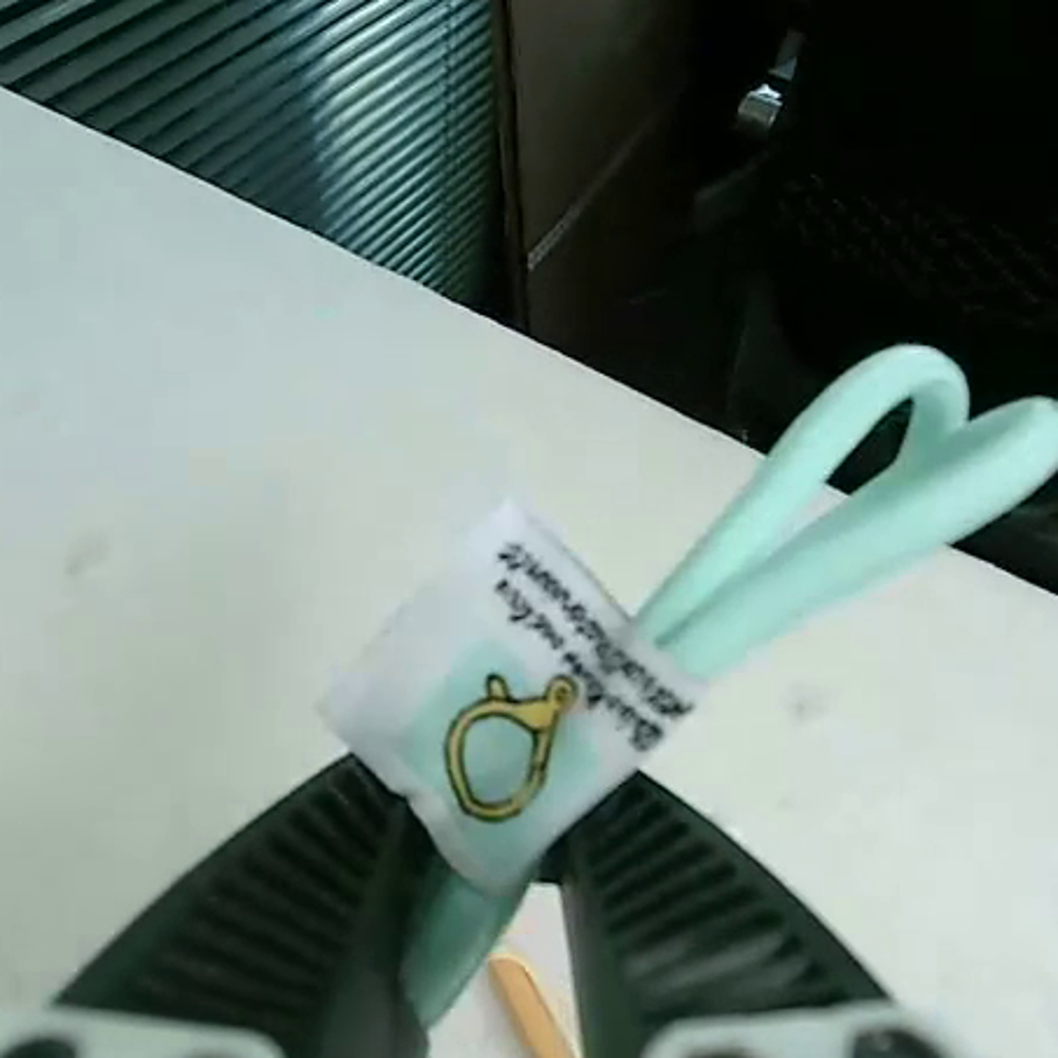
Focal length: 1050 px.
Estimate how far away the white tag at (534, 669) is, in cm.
11.5
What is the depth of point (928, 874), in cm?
37.1
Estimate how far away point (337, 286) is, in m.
0.505
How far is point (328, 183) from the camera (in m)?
1.000
